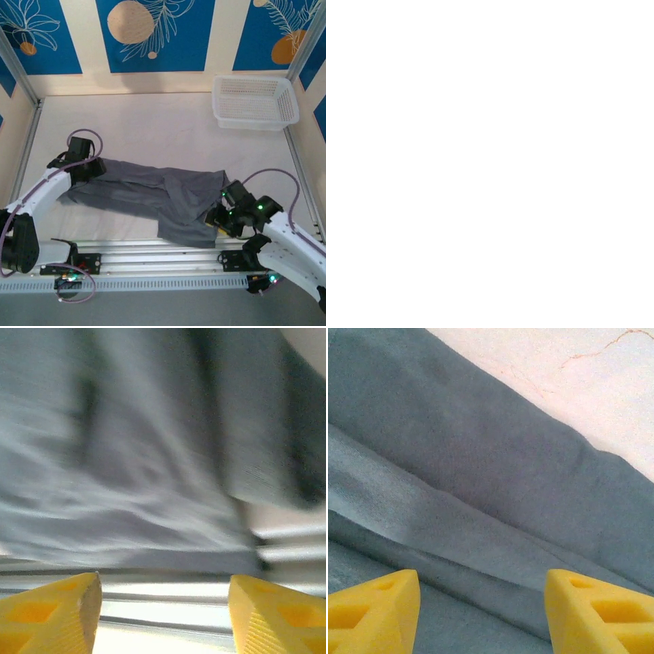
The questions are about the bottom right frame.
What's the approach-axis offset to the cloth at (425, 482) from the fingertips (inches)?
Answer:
3.3 inches.
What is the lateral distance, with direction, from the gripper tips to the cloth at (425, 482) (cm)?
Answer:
3.3 centimeters to the left.
